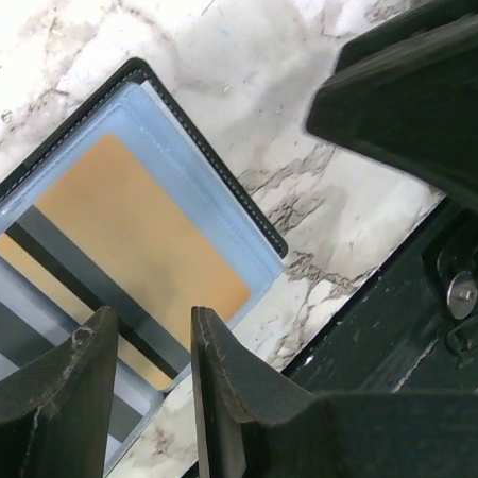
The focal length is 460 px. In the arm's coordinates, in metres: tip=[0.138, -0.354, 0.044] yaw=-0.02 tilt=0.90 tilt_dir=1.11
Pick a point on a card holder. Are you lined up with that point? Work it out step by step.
Card holder: pixel (122, 224)
Where the gripper would land if lowered straight down: (131, 307)
Error right in the picture: about -0.005 m
Error up in the picture: about 0.030 m
Picture right, in the arm's axes = (cos(yaw), sin(yaw)) = (cos(-0.02), sin(-0.02)) = (1.000, -0.020)
Picture up, in the arm's axes = (-sin(yaw), cos(yaw)) = (0.020, 1.000)
Move = error right * picture right + error up * picture up = -0.005 * (1.000, -0.020) + 0.030 * (0.020, 1.000) = (-0.004, 0.030) m
Goal = tip + move = (0.138, -0.354) + (-0.004, 0.030) = (0.134, -0.324) m
Length of the move = sqrt((-0.004)^2 + 0.030^2) = 0.030 m
Lined up (within 0.02 m)? 0.030 >= 0.02, so no
